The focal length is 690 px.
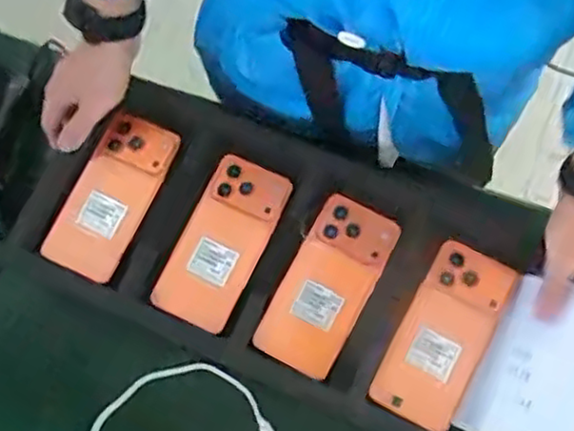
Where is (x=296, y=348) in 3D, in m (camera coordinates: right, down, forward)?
(0.009, 0.121, 0.624)

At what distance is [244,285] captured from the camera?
2.114 ft

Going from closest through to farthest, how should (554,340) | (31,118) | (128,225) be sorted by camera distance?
(554,340), (128,225), (31,118)

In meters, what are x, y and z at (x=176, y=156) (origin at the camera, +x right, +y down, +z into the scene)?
(-0.110, -0.058, 0.681)

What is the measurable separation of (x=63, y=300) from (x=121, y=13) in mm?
267

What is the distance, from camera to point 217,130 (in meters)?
0.682

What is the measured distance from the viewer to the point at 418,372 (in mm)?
610

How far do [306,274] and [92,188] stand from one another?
0.745 feet

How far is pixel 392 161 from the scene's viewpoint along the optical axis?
26.95 inches

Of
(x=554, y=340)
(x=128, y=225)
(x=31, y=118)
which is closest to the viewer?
(x=554, y=340)

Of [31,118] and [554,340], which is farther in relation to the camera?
[31,118]

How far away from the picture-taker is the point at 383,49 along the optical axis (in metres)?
0.487

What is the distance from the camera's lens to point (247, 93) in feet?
2.222

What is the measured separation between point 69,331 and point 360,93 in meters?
0.340

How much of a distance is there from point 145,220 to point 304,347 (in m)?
0.196

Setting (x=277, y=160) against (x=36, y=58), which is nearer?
(x=277, y=160)

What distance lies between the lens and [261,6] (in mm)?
526

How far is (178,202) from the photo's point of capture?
0.669 m

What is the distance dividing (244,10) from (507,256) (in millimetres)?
322

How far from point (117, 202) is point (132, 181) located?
0.083 ft

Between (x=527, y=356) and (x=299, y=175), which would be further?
(x=299, y=175)

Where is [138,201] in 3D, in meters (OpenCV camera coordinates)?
(-0.145, -0.013, 0.671)

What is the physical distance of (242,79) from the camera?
2.162 ft
